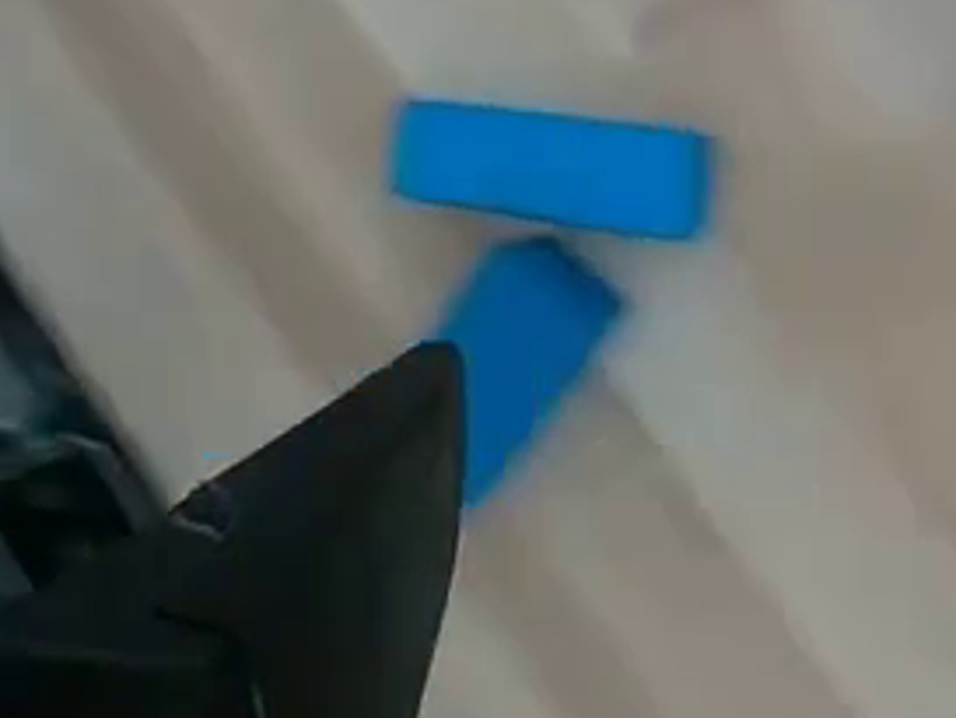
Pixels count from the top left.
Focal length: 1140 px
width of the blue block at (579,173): 2.3cm
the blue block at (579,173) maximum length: 7.8cm
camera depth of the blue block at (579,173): 26.1cm
